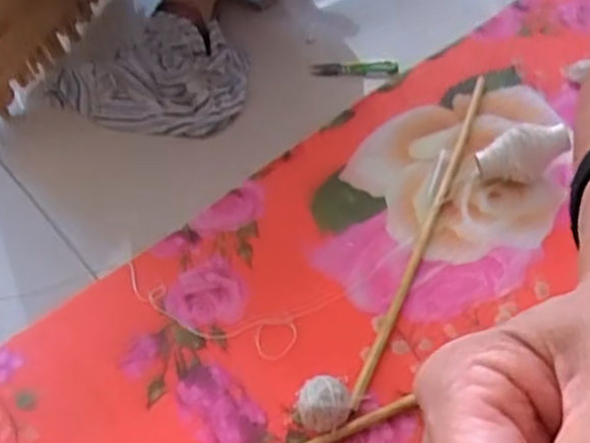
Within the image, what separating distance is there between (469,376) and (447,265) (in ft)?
2.101

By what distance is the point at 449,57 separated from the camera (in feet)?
3.641

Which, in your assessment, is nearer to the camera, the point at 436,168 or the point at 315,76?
the point at 436,168

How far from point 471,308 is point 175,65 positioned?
52.0cm

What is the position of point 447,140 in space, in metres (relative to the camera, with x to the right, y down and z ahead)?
(0.190, -0.102, 0.965)

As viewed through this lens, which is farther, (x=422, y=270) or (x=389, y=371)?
(x=422, y=270)

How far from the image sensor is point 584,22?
1123 millimetres

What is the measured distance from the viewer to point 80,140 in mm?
1000

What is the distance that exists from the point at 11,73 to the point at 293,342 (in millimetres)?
558

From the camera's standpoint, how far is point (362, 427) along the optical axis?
2.251 feet

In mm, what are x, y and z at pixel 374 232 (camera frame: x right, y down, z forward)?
(89, 12, 860)

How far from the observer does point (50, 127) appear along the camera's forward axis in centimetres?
99.4

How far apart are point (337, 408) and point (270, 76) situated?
22.03 inches

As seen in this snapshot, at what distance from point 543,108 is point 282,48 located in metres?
0.394

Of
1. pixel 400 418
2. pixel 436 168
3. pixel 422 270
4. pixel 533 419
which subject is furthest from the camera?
pixel 436 168

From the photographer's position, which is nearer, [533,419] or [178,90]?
[533,419]

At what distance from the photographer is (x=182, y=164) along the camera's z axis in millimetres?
1036

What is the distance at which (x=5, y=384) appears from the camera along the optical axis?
0.737 m

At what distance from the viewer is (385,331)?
75.8 cm

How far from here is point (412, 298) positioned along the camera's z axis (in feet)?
2.576

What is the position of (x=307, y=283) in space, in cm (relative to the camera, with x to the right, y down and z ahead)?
(1.3, 6.5, 81.1)

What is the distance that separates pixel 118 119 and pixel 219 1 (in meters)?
0.331

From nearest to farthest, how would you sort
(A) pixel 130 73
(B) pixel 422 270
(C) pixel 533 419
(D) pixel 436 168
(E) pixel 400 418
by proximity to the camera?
(C) pixel 533 419, (E) pixel 400 418, (B) pixel 422 270, (D) pixel 436 168, (A) pixel 130 73
